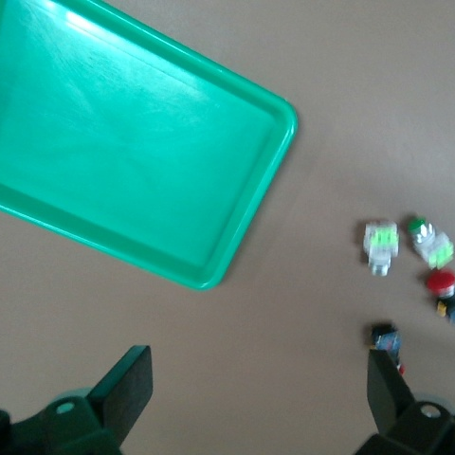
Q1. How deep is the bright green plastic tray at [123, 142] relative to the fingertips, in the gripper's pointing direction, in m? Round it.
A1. 0.27 meters

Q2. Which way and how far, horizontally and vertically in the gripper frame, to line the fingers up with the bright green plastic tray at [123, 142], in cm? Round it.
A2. 17 centimeters to the left / 14 centimeters up

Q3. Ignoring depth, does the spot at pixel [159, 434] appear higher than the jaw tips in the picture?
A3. no

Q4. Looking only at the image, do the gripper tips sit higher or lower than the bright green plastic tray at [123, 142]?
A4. lower

